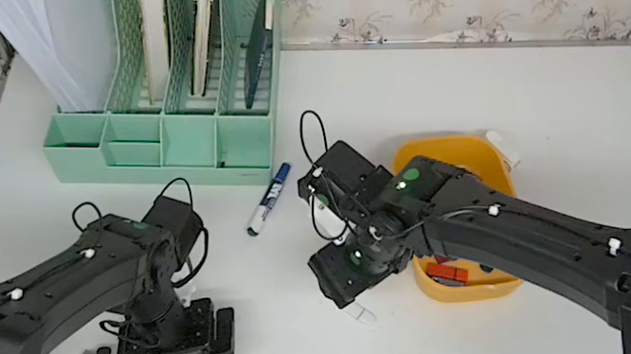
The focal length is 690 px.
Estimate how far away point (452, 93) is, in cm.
127.2
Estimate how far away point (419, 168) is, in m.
0.65
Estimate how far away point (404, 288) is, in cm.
94.1
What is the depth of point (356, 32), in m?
1.26
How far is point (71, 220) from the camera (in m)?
0.68
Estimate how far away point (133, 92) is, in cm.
115.3
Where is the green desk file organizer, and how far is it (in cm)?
(191, 99), 115.0 cm
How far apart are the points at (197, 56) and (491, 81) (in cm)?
52.6
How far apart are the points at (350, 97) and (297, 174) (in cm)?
24.2
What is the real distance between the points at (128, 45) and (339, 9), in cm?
37.0
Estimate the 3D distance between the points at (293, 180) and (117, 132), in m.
0.28
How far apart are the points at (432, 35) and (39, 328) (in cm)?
94.0
